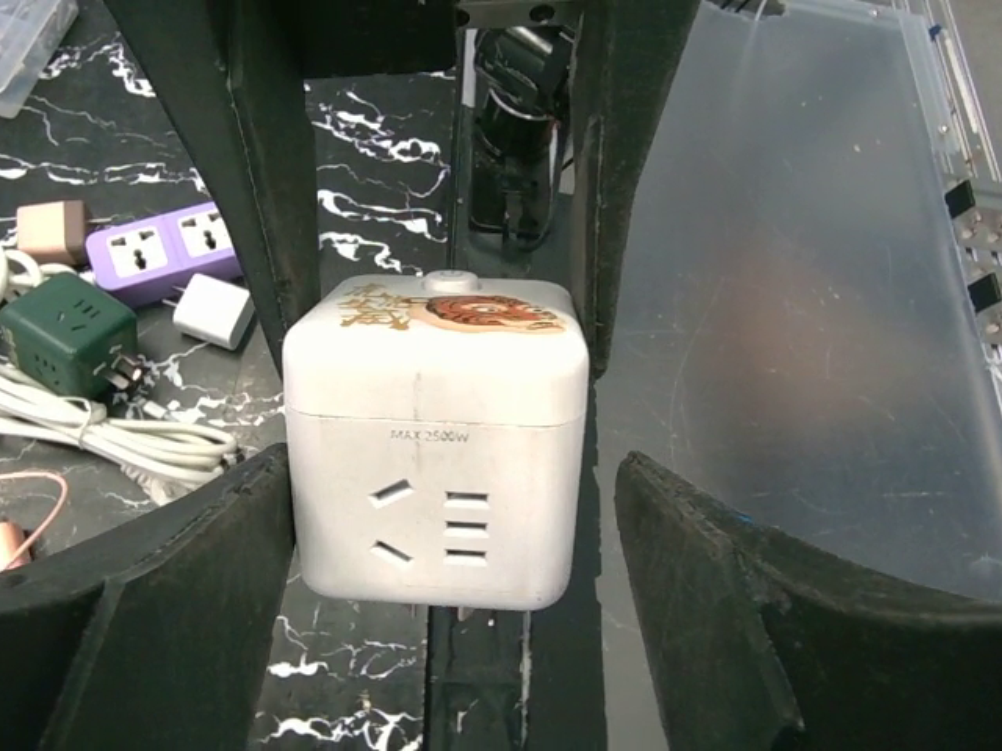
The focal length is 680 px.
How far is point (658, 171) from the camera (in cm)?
62.7
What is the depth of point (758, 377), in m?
0.567
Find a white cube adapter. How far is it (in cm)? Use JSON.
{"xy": [436, 360], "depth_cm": 11.7}
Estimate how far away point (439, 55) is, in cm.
16.0
